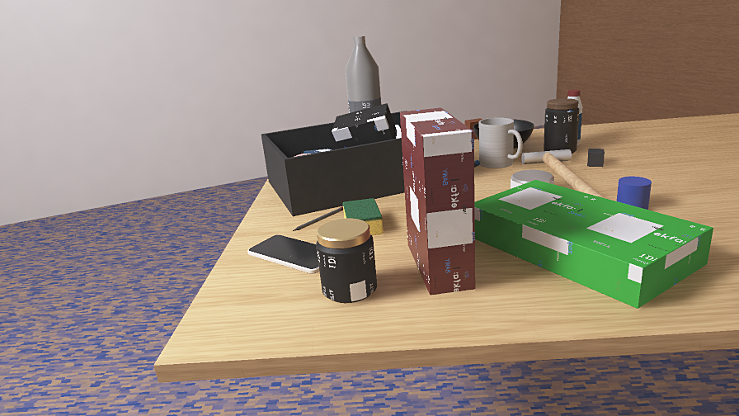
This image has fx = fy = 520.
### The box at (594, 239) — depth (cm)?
The depth of the box at (594, 239) is 72.2 cm.

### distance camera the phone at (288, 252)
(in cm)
The camera depth at the phone at (288, 252) is 88.0 cm.

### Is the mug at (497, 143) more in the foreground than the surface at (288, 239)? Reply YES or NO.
NO

